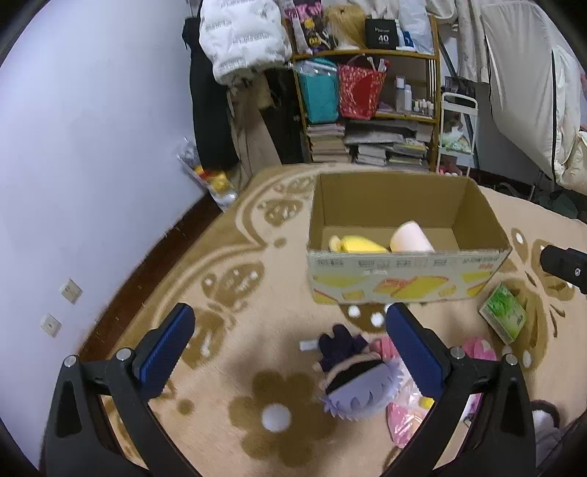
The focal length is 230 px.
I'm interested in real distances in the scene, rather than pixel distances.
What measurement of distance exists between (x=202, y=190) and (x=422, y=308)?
1290mm

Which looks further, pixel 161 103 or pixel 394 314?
pixel 161 103

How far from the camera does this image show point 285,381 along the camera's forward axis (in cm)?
22.4

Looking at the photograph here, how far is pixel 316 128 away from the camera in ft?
3.319

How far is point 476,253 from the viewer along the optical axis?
17.2cm

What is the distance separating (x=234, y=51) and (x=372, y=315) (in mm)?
863

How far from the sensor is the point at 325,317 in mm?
275

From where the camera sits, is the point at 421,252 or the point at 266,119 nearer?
the point at 421,252

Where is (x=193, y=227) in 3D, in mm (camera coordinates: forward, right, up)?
(1238, -562, 69)

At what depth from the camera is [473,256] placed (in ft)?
0.576

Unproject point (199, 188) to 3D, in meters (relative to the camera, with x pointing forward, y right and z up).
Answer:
(1.236, -0.533, 0.302)

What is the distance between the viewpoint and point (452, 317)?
0.760 ft

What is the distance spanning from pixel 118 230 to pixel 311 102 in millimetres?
1072

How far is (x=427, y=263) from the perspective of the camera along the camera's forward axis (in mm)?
194

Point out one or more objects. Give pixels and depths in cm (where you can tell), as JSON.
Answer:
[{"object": "pink roll cushion", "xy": [410, 239], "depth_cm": 24.5}, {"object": "pale wall", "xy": [91, 146]}, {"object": "wooden shelf", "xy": [403, 54]}, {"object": "open cardboard box", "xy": [403, 278], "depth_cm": 21.9}, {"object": "green packet", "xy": [503, 312]}, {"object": "yellow plush", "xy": [361, 243], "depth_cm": 27.8}]

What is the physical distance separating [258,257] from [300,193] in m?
0.199

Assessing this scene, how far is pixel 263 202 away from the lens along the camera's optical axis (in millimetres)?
504

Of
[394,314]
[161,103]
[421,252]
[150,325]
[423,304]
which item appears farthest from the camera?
[161,103]
